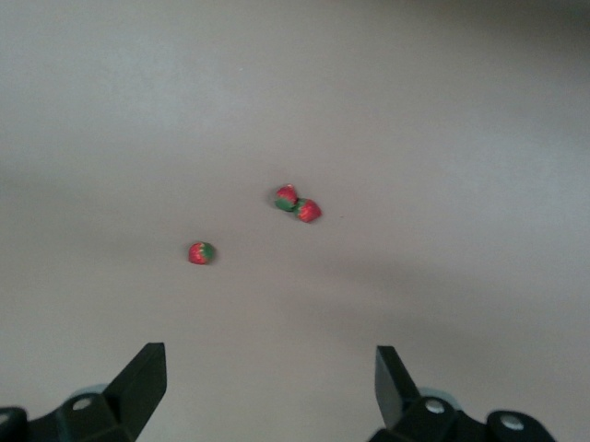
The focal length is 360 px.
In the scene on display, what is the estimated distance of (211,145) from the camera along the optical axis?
49.7 centimetres

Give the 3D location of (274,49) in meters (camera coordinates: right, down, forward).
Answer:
(-0.031, -0.231, 0.474)

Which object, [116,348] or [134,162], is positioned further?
[116,348]

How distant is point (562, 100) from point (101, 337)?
2.463ft

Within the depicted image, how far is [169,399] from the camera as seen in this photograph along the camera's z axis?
0.563 metres

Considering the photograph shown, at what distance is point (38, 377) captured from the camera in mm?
559

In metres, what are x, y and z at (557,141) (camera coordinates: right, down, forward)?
(0.362, -0.113, 0.491)

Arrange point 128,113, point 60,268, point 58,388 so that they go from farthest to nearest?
1. point 58,388
2. point 60,268
3. point 128,113

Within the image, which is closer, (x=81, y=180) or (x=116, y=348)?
(x=81, y=180)

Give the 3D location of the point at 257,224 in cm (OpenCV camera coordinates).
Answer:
(-5.7, 0.3, 51.6)

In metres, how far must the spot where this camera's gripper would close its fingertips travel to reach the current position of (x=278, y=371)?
0.426

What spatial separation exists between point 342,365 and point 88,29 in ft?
1.960

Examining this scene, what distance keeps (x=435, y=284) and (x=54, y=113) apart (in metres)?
0.594

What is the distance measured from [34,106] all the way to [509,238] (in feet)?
2.285

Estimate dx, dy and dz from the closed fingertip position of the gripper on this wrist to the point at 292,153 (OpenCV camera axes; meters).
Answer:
(0.004, -0.156, 0.335)

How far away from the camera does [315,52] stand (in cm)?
47.4

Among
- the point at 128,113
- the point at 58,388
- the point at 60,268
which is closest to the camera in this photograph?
the point at 128,113

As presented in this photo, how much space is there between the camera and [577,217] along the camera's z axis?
0.510 meters

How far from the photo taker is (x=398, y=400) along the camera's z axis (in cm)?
11.4

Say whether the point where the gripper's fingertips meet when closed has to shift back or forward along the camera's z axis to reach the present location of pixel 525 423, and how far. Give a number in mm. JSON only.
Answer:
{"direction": "back", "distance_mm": 70}

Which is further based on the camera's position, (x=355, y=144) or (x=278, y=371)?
(x=278, y=371)

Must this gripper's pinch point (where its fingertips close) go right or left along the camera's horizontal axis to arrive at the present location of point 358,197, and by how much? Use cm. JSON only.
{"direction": "right", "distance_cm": 9.7}

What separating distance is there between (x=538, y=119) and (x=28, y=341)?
0.820 metres

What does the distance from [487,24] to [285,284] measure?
44.9 cm

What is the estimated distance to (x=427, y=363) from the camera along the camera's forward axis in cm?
54.8

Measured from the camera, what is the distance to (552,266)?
0.522m

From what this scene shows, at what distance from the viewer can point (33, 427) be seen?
0.099 m
